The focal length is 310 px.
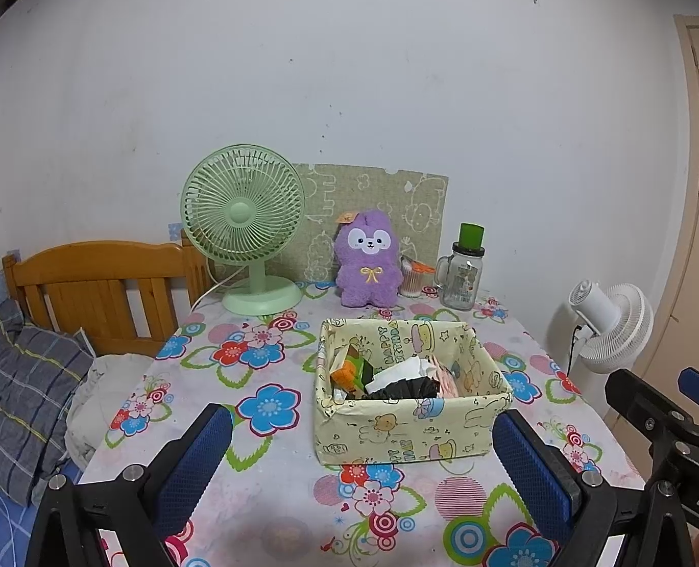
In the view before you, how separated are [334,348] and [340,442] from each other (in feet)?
0.48

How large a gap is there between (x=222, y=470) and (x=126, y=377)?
39.0cm

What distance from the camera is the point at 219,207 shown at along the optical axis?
47.5cm

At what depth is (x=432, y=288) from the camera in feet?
2.53

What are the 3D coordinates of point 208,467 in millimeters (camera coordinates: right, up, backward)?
(-47, -59, -82)

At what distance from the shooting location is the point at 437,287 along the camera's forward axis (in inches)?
30.51

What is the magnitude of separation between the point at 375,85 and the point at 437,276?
1.581ft

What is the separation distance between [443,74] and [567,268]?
2.171 feet

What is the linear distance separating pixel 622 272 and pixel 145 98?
1.56m

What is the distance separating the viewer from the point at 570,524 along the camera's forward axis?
45 millimetres

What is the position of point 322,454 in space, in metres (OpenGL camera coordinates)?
(-0.028, -0.170, -0.280)

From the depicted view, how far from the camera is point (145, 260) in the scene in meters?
0.69

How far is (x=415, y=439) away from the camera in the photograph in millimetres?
275

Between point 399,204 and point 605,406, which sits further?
point 605,406

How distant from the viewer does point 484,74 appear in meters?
0.60

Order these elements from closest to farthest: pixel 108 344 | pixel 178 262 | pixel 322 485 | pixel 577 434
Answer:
pixel 322 485
pixel 577 434
pixel 178 262
pixel 108 344

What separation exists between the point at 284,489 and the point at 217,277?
606 millimetres

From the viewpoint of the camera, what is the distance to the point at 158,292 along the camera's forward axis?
28.70 inches

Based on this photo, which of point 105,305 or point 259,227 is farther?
point 105,305

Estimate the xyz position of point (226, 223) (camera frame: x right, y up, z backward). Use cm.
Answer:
(-20.0, 10.2, -48.2)

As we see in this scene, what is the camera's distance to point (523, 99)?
0.62 metres

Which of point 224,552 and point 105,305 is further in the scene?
point 105,305

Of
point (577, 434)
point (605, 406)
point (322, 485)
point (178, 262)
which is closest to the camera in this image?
point (322, 485)
